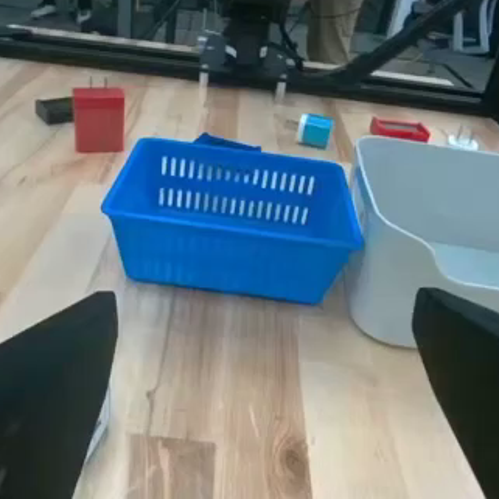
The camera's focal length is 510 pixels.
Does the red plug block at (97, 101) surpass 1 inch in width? Yes
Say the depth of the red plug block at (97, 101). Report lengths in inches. 18.1 inches
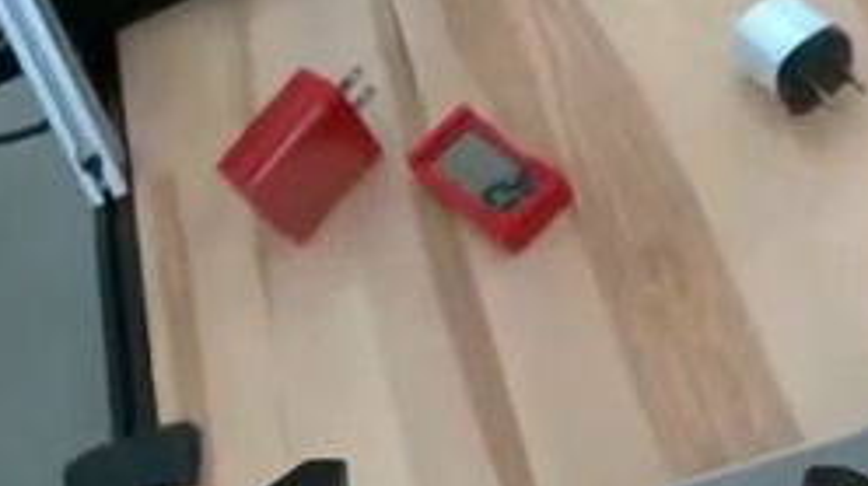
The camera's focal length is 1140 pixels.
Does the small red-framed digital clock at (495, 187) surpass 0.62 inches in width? Yes
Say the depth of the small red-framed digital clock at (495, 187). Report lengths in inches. 17.7 inches
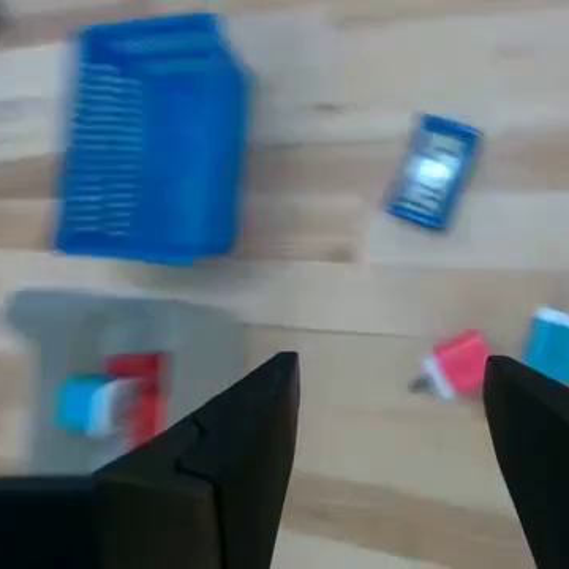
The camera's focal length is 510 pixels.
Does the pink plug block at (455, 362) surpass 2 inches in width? No
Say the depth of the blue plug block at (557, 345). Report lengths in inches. 10.2 inches
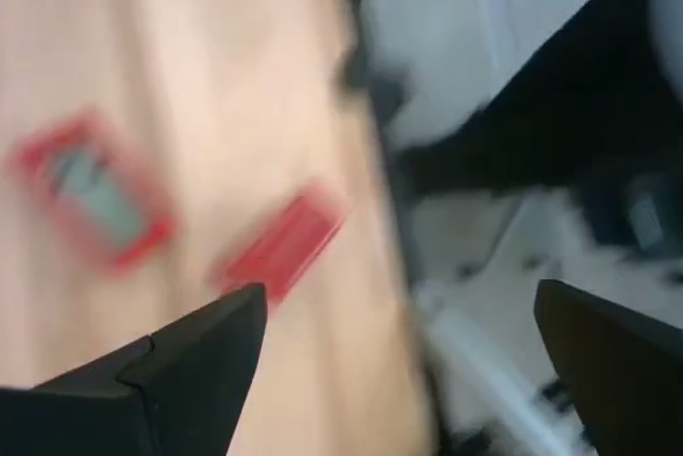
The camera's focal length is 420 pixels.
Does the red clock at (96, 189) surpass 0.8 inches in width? Yes
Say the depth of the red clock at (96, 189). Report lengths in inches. 7.1 inches
